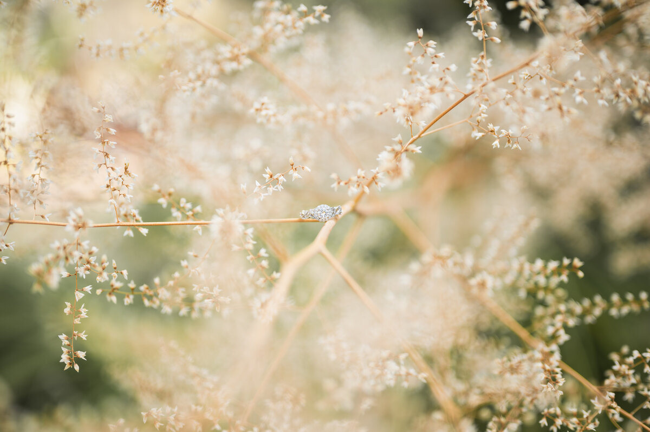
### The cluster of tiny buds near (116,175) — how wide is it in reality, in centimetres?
1.3 cm.

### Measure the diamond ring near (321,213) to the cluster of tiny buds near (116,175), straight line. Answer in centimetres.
9.5 cm.

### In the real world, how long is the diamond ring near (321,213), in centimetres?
1.9 cm.

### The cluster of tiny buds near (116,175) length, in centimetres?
6.2 cm.

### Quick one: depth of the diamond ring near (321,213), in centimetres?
18.5 cm.

